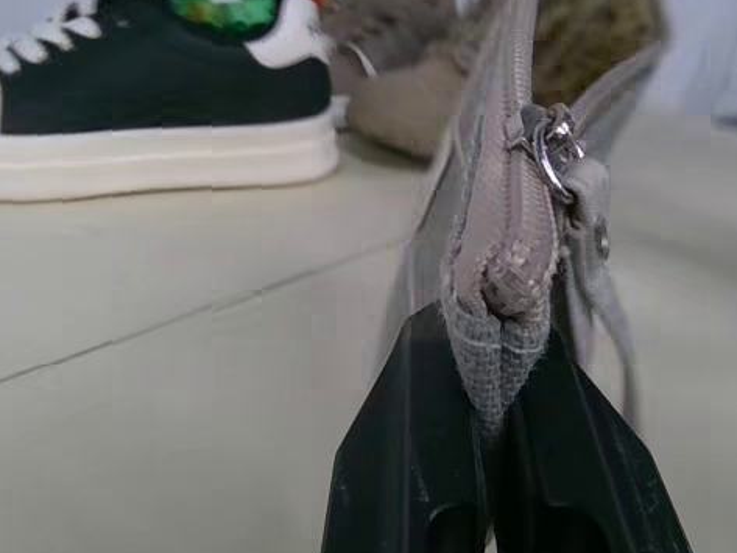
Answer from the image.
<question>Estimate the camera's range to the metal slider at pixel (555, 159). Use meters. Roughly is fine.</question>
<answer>About 0.08 meters.</answer>
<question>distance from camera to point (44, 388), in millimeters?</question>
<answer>Around 218 millimeters.</answer>
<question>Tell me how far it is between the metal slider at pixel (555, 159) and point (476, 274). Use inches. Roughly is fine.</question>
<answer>Roughly 1 inch in a straight line.</answer>
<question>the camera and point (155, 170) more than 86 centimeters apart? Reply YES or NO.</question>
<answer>NO</answer>
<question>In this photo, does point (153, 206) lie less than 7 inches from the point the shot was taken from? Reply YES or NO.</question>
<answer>NO</answer>
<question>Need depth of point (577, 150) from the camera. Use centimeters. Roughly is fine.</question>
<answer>8 centimeters, roughly.</answer>
